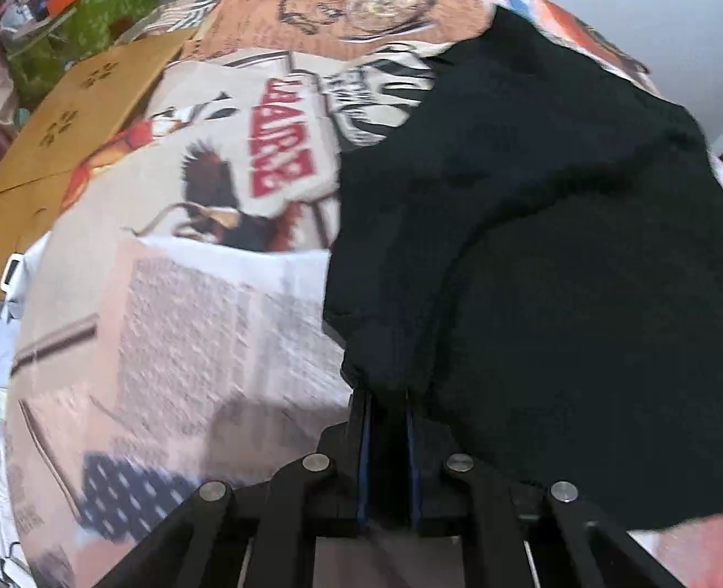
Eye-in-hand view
Is the gap between the camera and the surface at x=110, y=430 smaller than 8.2 centimeters? nope
Which one is farther, camera-wise: the surface at x=371, y=550 or the surface at x=285, y=154? the surface at x=285, y=154
Next: depth of the surface at x=161, y=183 minus depth of the surface at x=459, y=413. 6.2 centimeters
Can you tell me whether the surface at x=150, y=248 or the surface at x=158, y=379 is closer to the camera? the surface at x=158, y=379
Checking: how far is the surface at x=285, y=154 from the surface at x=150, y=248? 9.0 centimeters
What distance is there between the surface at x=161, y=183 and the surface at x=371, y=550? 20.8 centimeters
